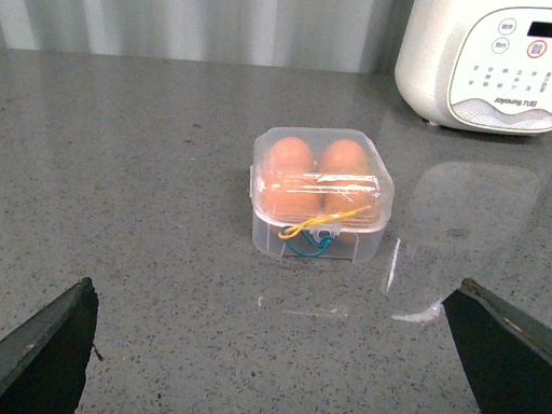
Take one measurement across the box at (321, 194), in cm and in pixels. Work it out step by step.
Real size ~ 10.1 cm
Opposite edges: (250, 191), (392, 197)
Apparent size = sqrt((392 - 250)**2 + (197 - 191)**2) = 142 px
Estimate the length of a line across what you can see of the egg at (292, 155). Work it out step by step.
Real size ~ 3.7 cm
Opposite edges: (265, 155), (313, 155)
Apparent size = 313 - 265 = 48 px
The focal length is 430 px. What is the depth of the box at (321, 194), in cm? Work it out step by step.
Depth = focal length * real size / apparent size = 430 * 10.1 / 142 = 30.6 cm
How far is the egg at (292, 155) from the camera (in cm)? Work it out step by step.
Depth = focal length * real size / apparent size = 430 * 3.7 / 48 = 33.1 cm
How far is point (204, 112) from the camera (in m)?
0.560
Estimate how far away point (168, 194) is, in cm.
38.6
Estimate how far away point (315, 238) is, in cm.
30.4
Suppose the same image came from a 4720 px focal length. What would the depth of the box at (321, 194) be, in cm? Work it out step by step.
Depth = focal length * real size / apparent size = 4720 * 10.1 / 142 = 335.7 cm
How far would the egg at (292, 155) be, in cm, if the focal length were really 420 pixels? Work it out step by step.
Depth = focal length * real size / apparent size = 420 * 3.7 / 48 = 32.4 cm
